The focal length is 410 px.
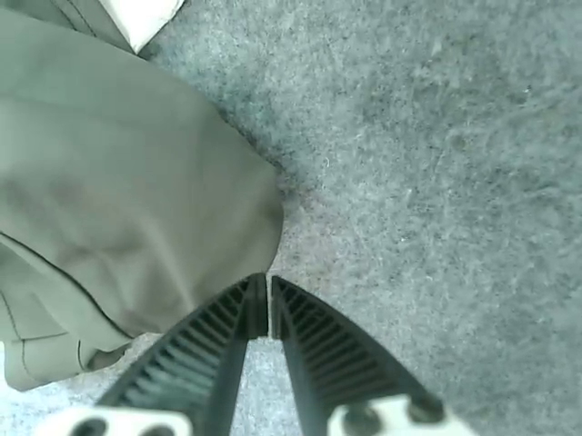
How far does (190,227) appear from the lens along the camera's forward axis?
0.495ft

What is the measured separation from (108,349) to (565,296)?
0.214 metres

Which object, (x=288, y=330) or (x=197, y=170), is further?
(x=197, y=170)

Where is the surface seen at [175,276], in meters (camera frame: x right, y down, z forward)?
(-0.039, 0.022, 0.149)

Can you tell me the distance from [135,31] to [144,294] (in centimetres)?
11.4

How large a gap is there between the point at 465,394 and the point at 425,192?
10.9 centimetres

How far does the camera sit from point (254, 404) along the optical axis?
21.5 centimetres

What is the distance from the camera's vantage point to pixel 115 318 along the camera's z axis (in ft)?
0.551

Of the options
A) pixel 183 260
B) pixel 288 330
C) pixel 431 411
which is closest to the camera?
pixel 431 411

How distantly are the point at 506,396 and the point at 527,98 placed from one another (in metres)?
0.148

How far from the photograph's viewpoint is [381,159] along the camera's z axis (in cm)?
19.0

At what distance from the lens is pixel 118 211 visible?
0.470 ft

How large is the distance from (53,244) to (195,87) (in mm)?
90

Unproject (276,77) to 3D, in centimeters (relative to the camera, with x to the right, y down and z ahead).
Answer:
(-0.2, -6.0, 18.2)

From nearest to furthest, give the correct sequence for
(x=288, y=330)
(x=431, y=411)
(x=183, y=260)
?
(x=431, y=411) → (x=288, y=330) → (x=183, y=260)

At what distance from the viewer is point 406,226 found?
19.7 centimetres

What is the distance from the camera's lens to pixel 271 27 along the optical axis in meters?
0.178

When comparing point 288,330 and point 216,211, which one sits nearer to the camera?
point 288,330

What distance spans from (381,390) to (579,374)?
0.611 feet

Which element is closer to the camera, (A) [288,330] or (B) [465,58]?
(A) [288,330]

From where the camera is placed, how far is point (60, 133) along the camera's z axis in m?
0.137

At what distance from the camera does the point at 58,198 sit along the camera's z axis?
0.140 m

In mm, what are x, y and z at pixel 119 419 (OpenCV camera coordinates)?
(-28, 36, 73)
